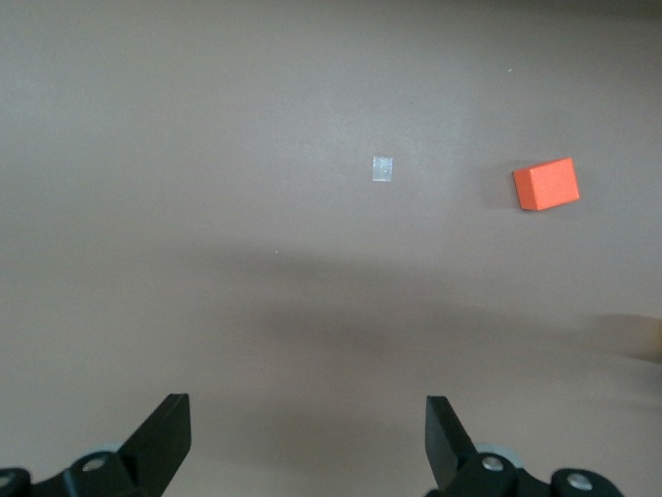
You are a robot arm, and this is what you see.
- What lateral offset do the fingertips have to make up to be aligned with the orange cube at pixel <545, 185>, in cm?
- Should be 25.1 centimeters to the right.
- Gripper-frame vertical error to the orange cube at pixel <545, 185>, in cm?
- You'd move 11.3 centimeters up.
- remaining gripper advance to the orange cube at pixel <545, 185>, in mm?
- 301 millimeters in the pointing direction.
